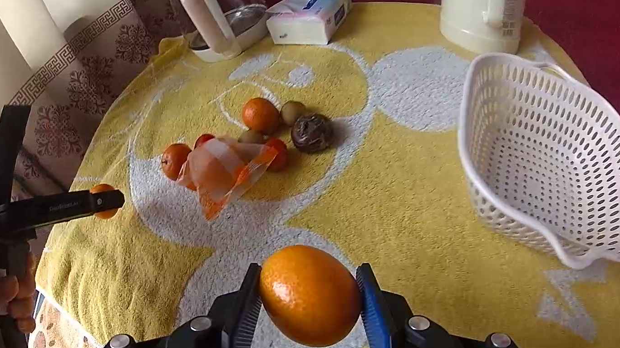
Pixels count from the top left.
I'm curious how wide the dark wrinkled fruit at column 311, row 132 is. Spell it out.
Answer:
thirty-eight millimetres
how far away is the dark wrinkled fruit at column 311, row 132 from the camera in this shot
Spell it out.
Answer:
two hundred thirty-eight millimetres
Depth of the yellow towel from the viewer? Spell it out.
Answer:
two hundred thirteen millimetres
